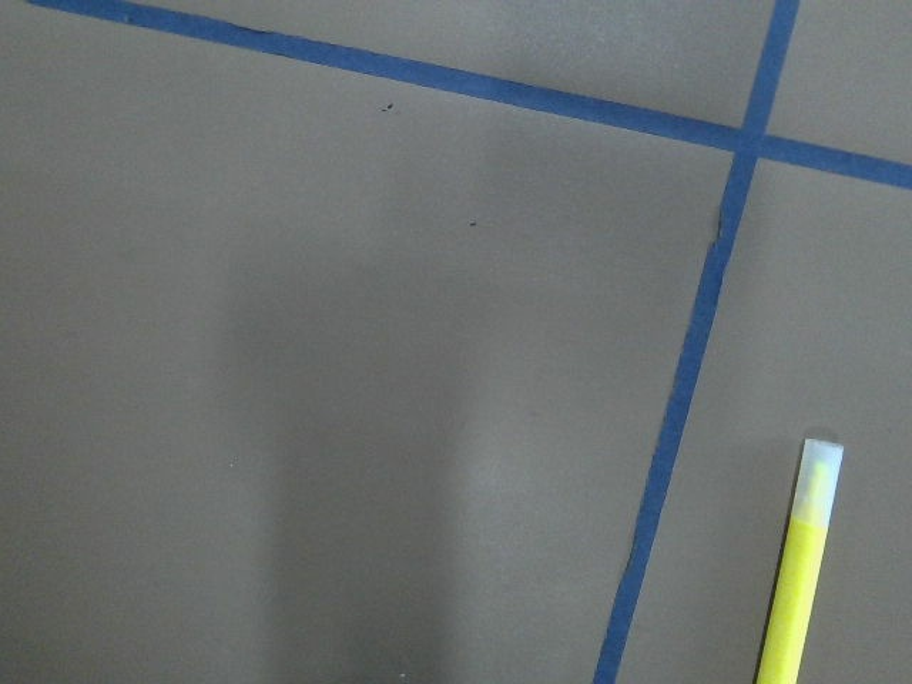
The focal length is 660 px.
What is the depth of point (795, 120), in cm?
28.6
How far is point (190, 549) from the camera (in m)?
0.322
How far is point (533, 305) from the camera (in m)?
0.301
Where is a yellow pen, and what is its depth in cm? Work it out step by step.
Location: (821, 456)
Endpoints: (781, 560), (819, 568)
Size in the image = sqrt((819 - 781)**2 + (568 - 560)**2) = 39 px
Real size ~ 1.6 cm
Depth = focal length * real size / size in the image = 660 * 1.6 / 39 = 27.1 cm
